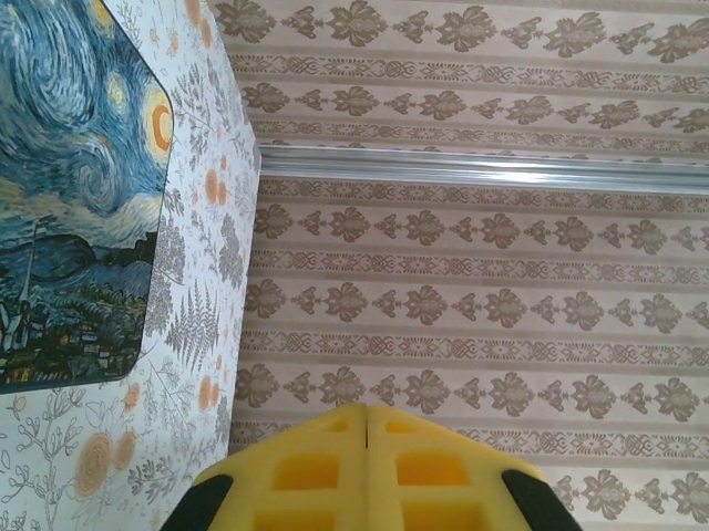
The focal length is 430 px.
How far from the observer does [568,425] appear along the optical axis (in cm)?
67.6

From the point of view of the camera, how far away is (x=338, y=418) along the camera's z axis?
0.272ft

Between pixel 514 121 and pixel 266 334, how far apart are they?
52.9cm

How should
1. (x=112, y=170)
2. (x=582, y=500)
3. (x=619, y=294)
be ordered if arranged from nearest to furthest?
(x=112, y=170) → (x=582, y=500) → (x=619, y=294)

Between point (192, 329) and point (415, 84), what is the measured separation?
1.478 ft

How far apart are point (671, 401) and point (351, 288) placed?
553 millimetres

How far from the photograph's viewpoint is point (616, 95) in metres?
0.625

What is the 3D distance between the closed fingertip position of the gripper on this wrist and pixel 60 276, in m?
0.105

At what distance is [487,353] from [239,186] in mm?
470

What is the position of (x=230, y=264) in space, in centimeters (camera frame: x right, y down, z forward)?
(-17.3, -0.2, 58.5)

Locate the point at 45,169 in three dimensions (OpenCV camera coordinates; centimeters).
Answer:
(-8.9, -2.8, 12.2)

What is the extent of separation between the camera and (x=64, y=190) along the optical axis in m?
0.130

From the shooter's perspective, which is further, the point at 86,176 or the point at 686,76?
the point at 686,76

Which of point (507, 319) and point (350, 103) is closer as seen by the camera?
point (350, 103)

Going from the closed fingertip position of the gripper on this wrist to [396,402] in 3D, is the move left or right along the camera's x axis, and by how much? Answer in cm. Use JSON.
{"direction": "right", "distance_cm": 5.7}

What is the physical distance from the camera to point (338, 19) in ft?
1.706

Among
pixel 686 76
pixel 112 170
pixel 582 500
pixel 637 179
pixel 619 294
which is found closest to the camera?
pixel 112 170

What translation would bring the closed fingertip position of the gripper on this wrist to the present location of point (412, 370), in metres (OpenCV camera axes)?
(0.086, 0.133, 0.601)

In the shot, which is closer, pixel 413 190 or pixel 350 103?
pixel 350 103

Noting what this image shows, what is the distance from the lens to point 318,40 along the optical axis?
0.550m

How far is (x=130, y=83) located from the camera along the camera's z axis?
0.537 feet

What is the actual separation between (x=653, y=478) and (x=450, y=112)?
64.9 centimetres

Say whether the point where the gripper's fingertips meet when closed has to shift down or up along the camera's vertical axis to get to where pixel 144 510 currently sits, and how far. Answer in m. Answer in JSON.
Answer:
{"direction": "down", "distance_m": 0.169}

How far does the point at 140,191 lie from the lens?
0.581 ft

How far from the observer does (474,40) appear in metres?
0.542

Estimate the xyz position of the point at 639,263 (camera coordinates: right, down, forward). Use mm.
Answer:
(503, -4, 764)

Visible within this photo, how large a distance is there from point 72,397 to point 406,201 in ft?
2.043
